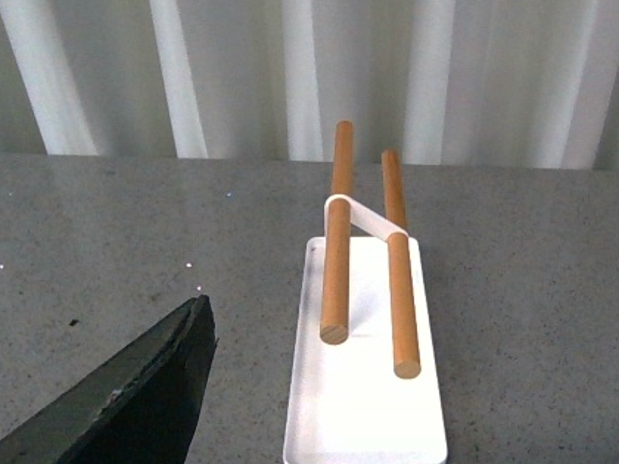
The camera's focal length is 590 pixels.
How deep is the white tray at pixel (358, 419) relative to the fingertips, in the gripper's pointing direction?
0.197 m.
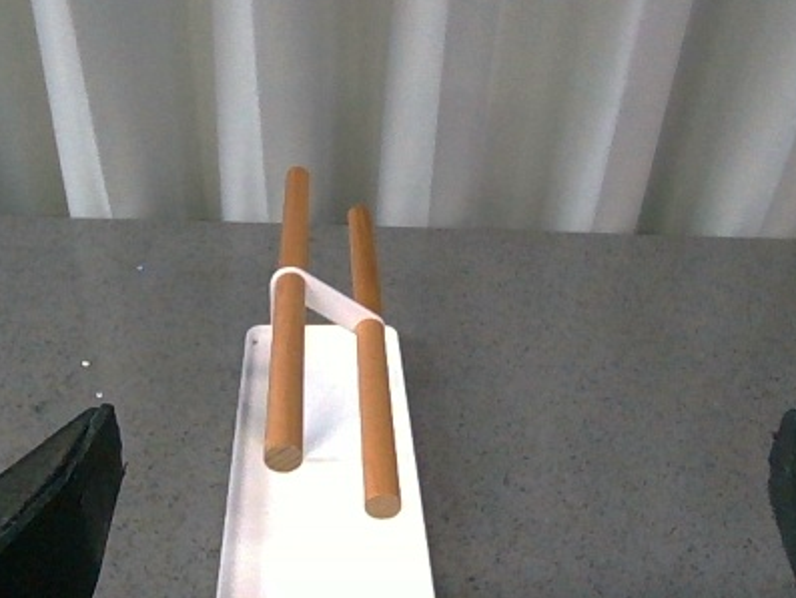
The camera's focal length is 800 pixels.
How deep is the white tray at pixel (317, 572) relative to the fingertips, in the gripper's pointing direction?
0.197 m.
